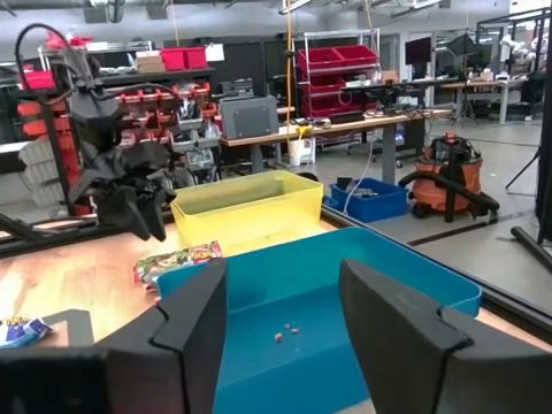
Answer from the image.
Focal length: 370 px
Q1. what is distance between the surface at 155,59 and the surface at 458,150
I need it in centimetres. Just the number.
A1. 218

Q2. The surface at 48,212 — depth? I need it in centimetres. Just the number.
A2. 283

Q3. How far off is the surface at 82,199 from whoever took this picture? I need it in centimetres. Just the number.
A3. 52

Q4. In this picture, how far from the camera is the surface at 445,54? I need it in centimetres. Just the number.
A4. 461

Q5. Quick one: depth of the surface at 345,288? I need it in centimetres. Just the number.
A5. 10

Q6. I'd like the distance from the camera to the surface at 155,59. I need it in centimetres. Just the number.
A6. 226

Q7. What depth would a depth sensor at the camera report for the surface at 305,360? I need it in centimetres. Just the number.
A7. 27

